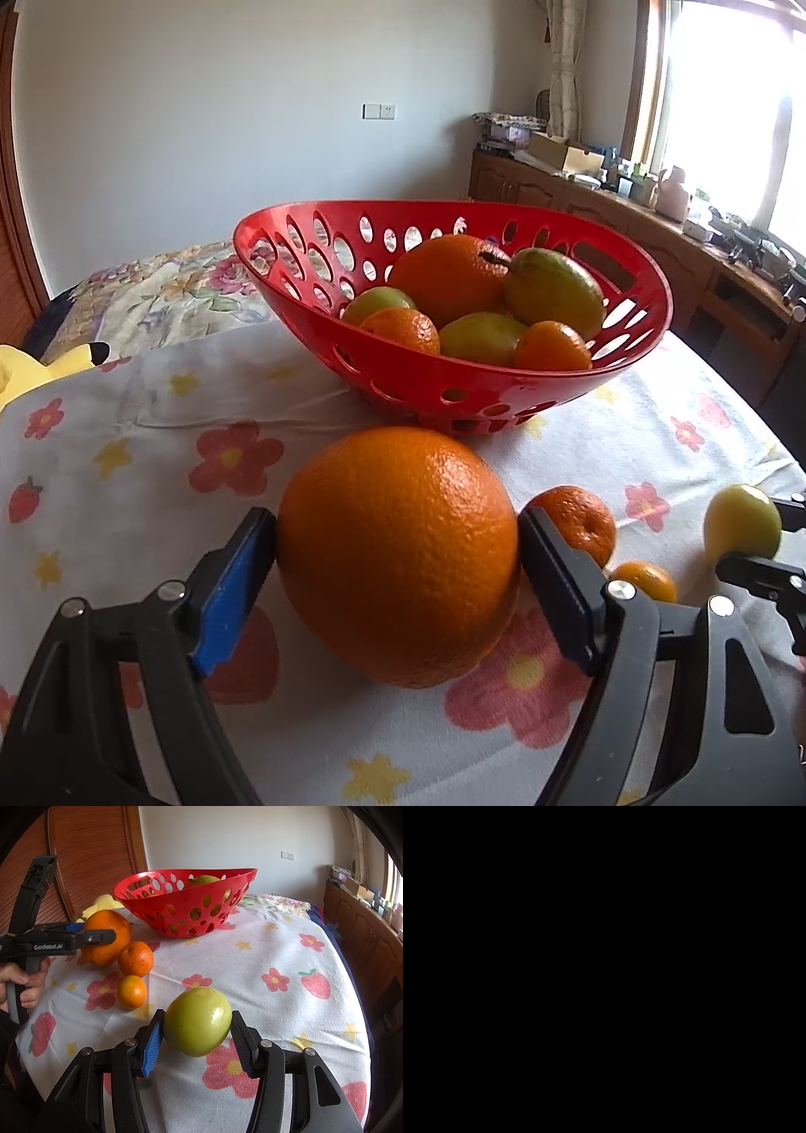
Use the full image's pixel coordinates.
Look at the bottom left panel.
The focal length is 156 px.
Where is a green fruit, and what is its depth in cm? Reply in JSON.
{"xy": [198, 1021], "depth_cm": 9.3}
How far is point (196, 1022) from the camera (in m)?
0.092
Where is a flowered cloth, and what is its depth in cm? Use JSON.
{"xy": [277, 946], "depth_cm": 20.9}
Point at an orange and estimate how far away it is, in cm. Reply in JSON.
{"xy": [107, 953], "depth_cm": 18.2}
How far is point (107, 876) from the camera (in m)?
0.811
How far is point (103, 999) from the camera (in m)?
0.165
